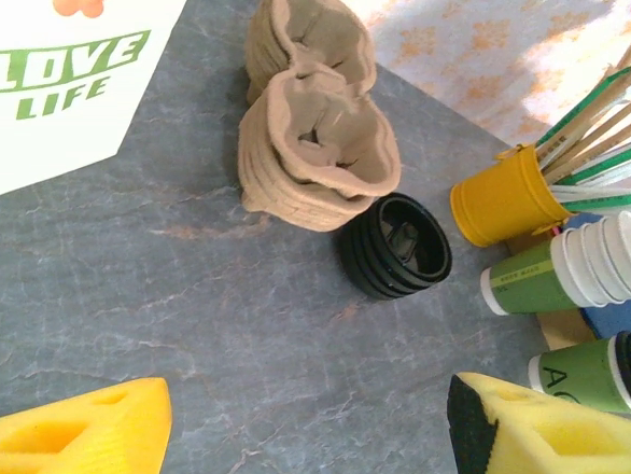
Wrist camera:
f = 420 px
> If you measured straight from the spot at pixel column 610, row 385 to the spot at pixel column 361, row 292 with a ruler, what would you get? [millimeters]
Just about 283 millimeters.
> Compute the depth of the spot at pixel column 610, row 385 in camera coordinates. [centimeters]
Depth: 44.3 centimeters.
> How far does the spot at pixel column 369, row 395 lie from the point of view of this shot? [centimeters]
36.7 centimeters from the camera.
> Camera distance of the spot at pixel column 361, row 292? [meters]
About 0.402 meters.
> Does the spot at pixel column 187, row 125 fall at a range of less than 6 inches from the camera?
no
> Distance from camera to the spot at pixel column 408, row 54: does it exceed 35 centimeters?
yes
